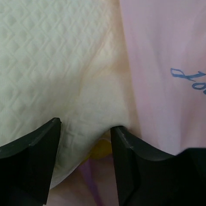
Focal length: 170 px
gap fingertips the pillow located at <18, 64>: 7.6 cm
